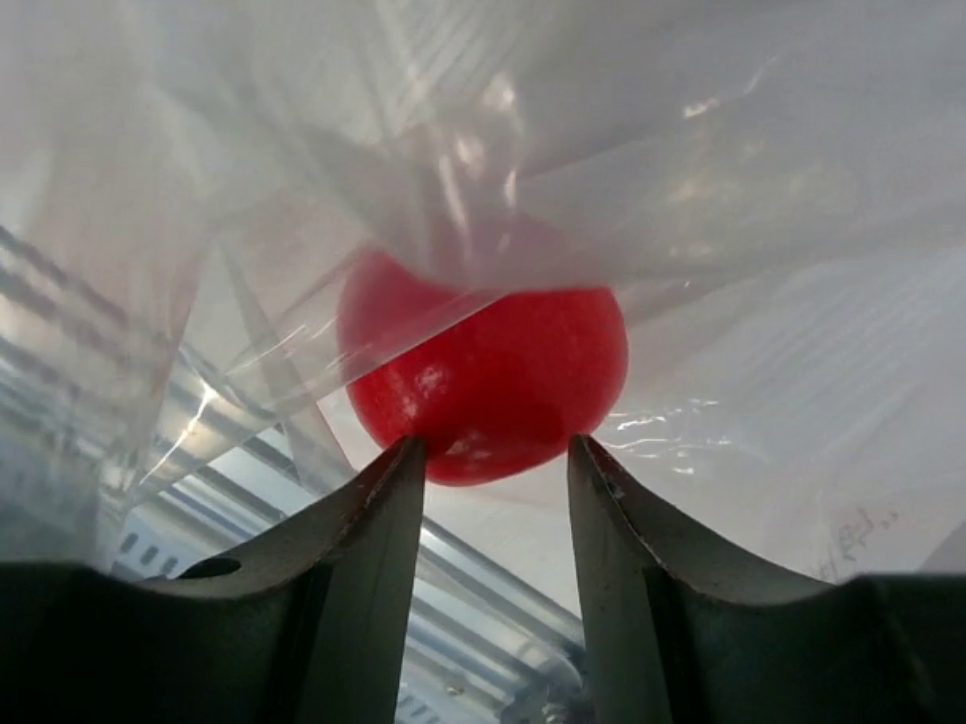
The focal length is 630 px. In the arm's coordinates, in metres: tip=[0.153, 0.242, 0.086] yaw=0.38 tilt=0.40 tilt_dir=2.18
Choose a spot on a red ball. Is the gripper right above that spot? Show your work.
Red ball: pixel (497, 392)
Going straight down, the gripper lands at: (497, 419)
Error right in the picture ≈ 0.000 m
Error up in the picture ≈ 0.008 m
Picture right, in the arm's axes = (cos(yaw), sin(yaw)) = (cos(0.38), sin(0.38)) = (0.929, 0.371)
Picture up, in the arm's axes = (-sin(yaw), cos(yaw)) = (-0.371, 0.929)
Move = error right × picture right + error up × picture up = 0.000 × (0.929, 0.371) + 0.008 × (-0.371, 0.929) = (-0.003, 0.007) m
New position = tip + move = (0.153, 0.242) + (-0.003, 0.007) = (0.150, 0.249) m
Distance to move = √((-0.003)² + 0.007²) = 0.008 m
Lined up (within 0.02 m)? 0.008 < 0.02, so yes
